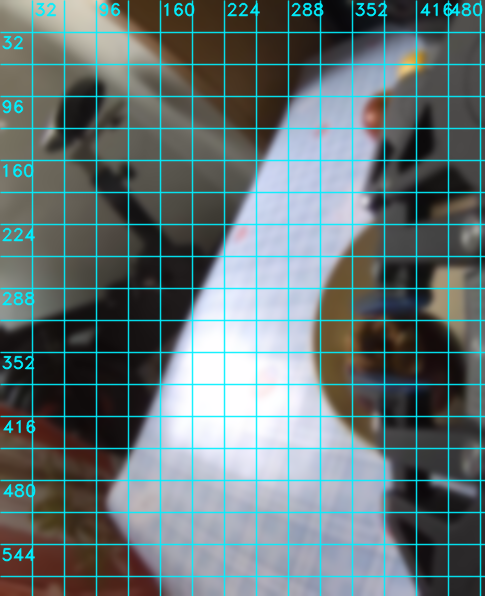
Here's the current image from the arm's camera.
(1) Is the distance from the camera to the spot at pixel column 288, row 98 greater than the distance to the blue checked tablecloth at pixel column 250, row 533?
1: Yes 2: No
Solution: 1: Yes
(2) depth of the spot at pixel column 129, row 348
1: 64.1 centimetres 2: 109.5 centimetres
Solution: 2: 109.5 centimetres
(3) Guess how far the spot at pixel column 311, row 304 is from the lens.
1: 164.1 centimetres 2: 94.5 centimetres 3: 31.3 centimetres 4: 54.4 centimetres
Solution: 3: 31.3 centimetres
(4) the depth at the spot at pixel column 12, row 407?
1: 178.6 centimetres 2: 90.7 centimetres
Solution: 2: 90.7 centimetres
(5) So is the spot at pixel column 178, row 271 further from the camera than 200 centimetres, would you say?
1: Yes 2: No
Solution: 2: No
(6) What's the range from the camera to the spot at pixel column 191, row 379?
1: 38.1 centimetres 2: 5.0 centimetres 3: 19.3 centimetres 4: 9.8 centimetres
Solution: 1: 38.1 centimetres
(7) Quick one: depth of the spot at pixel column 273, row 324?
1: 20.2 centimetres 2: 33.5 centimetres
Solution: 2: 33.5 centimetres
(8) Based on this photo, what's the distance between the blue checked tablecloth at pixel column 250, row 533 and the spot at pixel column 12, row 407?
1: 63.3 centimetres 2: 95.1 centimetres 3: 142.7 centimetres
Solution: 2: 95.1 centimetres
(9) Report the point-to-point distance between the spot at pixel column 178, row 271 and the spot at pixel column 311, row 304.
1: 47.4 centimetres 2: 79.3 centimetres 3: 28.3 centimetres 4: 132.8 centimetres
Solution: 2: 79.3 centimetres
